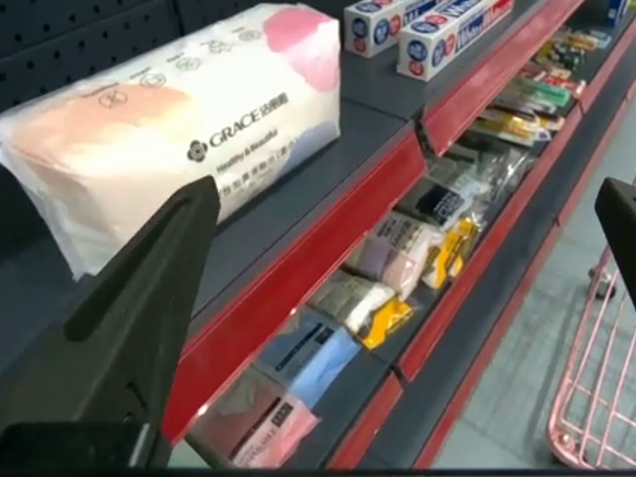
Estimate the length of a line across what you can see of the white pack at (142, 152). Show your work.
Actual size: about 20.0 cm
Edges: (32, 198), (338, 73)
Apparent size = sqrt((338 - 32)^2 + (198 - 73)^2) = 331 px
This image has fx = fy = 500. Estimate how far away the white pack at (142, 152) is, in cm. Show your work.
Depth = focal length * actual size / apparent size = 500 * 20.0 / 331 = 30.2 cm
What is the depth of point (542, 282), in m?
1.451
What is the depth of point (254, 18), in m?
0.340
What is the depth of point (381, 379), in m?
0.712
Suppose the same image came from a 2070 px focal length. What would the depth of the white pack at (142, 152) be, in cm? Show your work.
Depth = focal length * actual size / apparent size = 2070 * 20.0 / 331 = 125.1 cm
